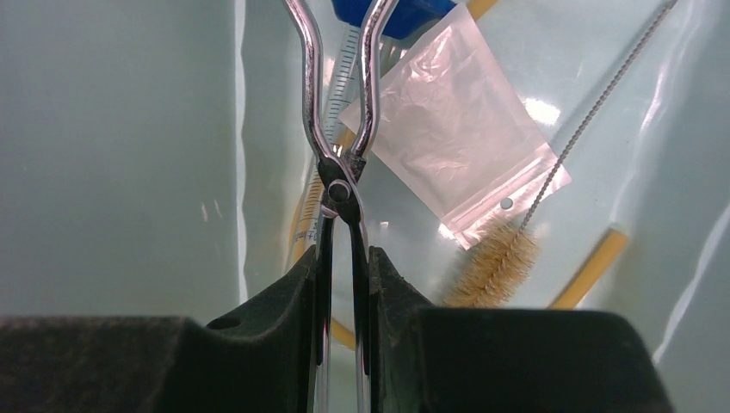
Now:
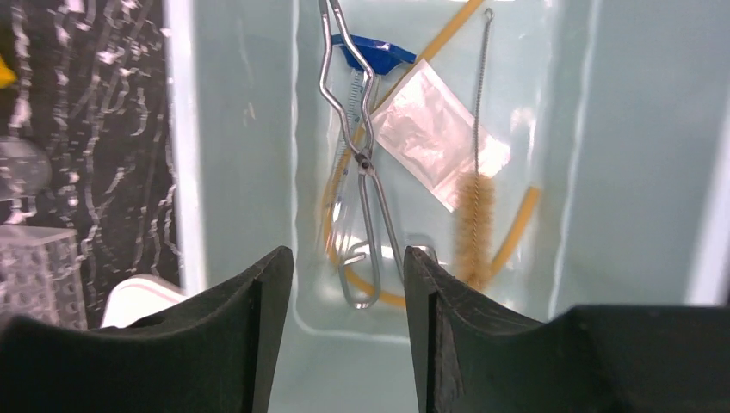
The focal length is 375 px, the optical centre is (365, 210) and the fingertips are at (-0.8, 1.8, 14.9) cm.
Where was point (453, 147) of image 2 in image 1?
[486, 158]
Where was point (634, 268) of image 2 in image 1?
out of view
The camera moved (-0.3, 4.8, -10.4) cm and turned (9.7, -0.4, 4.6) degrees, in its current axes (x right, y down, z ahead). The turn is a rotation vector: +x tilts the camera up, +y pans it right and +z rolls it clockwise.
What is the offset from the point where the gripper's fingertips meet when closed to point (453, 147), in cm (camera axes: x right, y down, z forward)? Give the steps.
In image 1: (486, 158)
Lens distortion: small
With the camera's turn undone = (486, 158) rotated by (-9.7, 0.4, -4.6) degrees = (486, 212)
Disparity in y = 212 - 147 = 65 px
Pixels from centre = 212 - 210 = 2 px
Depth = (focal length · move down - pixels from centre · move ahead) / disparity = (375 · 4.8 - 2 · (-10.4)) / 65 = (1800 - (-20.8)) / 65 = 1820.8 / 65 = 28.0 cm
Right of the camera = (x - centre x) · depth / focal length = (453 - 365) · 28.0 / 375 = 6.6 cm
Down from the camera = (y - centre y) · depth / focal length = (147 - 210) · 28.0 / 375 = -4.7 cm
Offset = (right, down, depth) - fingertips = (6.6, -4.7, 28.0) - (-0.8, 1.8, 14.9) = (7.4, -6.5, 13.1) cm
Would closing now pinch that exact spot? no
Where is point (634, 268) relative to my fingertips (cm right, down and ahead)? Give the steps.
In image 1: out of view, so can't triangulate
Depth ≈ 17.0 cm
Right of the camera ≈ 12.4 cm
Down from the camera ≈ 2.7 cm
Offset = (right, down, depth) - fingertips = (12.4, 2.7, 17.0) - (-0.8, 1.8, 14.9) = (13.2, 0.9, 2.1) cm
Would closing now pinch that exact spot? no
